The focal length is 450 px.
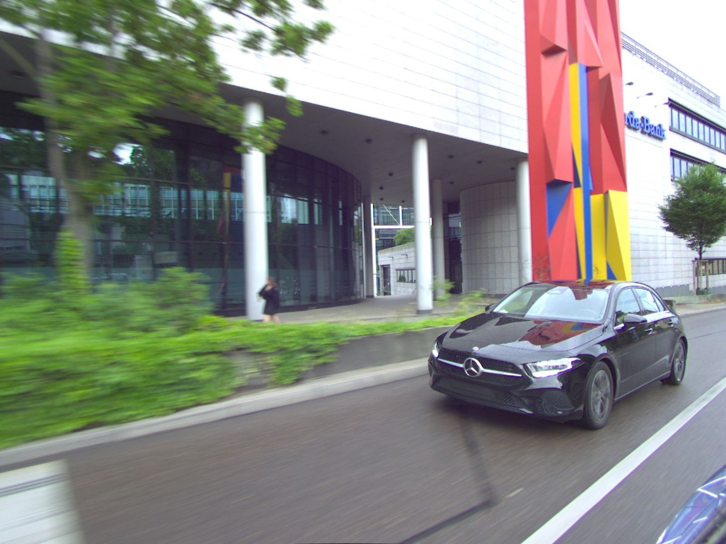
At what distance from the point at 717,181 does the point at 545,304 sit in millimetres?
24139

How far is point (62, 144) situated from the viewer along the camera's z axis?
687 centimetres

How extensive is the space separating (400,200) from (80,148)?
30.9 metres

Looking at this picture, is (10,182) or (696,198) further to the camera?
(696,198)

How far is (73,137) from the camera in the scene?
622 centimetres

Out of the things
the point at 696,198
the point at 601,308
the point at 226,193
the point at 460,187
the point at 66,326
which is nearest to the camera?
the point at 601,308

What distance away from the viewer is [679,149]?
1368 inches

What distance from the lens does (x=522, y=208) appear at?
23164mm

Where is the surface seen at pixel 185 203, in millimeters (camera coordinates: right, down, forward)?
(-6303, -2333, 15815)

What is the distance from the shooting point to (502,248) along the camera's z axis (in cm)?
2966

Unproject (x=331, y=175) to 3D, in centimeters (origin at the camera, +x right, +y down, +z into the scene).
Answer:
(-156, -469, 2260)

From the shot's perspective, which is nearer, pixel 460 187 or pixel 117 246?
pixel 117 246

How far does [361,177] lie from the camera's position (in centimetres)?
2717

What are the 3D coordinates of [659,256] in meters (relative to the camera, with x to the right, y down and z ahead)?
(20.53, -1.04, 31.74)

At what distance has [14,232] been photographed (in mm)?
12782

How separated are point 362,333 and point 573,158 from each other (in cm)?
1050

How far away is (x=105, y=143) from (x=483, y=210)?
87.7 ft

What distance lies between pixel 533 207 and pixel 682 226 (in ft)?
54.6

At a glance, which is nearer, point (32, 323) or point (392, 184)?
point (32, 323)

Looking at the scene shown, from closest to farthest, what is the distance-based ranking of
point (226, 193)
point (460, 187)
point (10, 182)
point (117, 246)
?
1. point (10, 182)
2. point (117, 246)
3. point (226, 193)
4. point (460, 187)

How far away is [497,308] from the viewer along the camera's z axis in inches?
238

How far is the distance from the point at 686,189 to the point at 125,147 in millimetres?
28573

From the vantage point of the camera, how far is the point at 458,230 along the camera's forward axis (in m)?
39.9
